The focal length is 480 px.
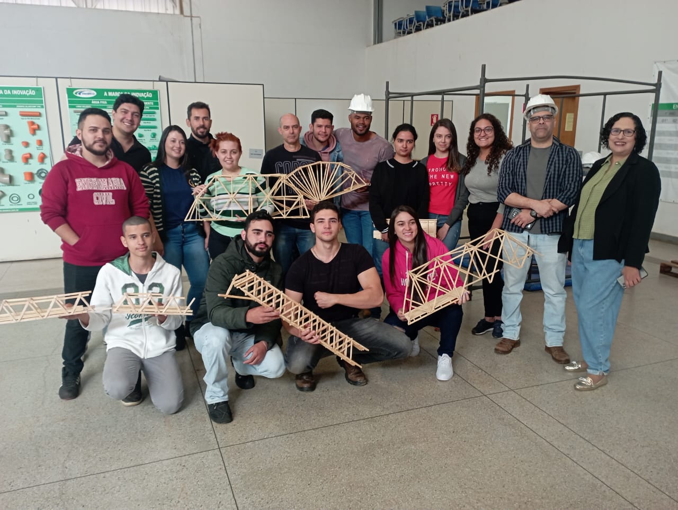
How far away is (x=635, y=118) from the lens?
267 cm

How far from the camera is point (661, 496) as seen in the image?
6.71 ft

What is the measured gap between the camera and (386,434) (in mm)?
2486

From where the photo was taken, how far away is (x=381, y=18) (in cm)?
1205

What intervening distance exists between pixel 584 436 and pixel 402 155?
2173 millimetres

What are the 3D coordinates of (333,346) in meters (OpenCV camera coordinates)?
(-0.03, 0.52, 2.74)

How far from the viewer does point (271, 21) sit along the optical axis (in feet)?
36.6

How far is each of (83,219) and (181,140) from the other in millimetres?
860

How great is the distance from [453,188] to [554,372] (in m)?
1.47

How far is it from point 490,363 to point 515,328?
366 mm

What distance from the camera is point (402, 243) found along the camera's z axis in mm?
3146

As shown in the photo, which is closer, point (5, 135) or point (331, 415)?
point (331, 415)

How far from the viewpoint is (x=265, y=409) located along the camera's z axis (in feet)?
9.00

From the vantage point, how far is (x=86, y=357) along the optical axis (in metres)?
3.43

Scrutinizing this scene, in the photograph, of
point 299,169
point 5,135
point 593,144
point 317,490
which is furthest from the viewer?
point 593,144

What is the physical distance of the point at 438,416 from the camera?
8.72 ft

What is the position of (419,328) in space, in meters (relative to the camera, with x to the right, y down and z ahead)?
(0.53, 0.48, 3.20)

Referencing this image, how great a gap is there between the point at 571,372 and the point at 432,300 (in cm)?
109

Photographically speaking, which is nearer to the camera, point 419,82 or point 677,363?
point 677,363

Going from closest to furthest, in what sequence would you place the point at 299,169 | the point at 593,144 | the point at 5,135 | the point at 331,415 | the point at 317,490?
the point at 317,490 → the point at 331,415 → the point at 299,169 → the point at 5,135 → the point at 593,144

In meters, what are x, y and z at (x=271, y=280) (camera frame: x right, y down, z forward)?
(-0.40, 0.16, 2.89)

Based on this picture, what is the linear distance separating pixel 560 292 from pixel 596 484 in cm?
138

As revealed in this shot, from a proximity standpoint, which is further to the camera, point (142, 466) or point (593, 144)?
point (593, 144)
